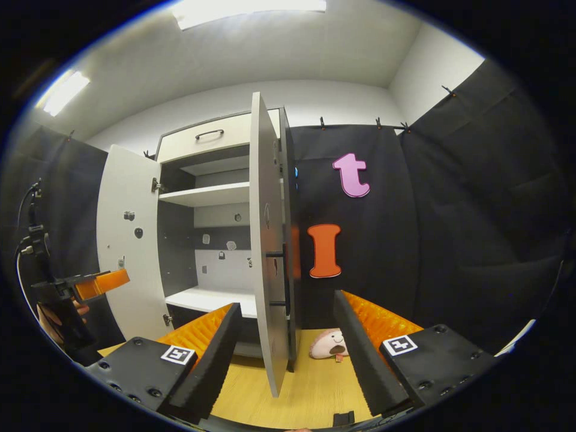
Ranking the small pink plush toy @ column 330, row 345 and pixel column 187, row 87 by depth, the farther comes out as pixel column 187, row 87.
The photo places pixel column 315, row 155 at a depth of 125.3 centimeters.
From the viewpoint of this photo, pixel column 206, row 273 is 98.3 centimeters away.
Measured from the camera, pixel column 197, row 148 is 71.2 centimeters away.
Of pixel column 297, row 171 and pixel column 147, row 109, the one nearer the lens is pixel column 297, row 171.
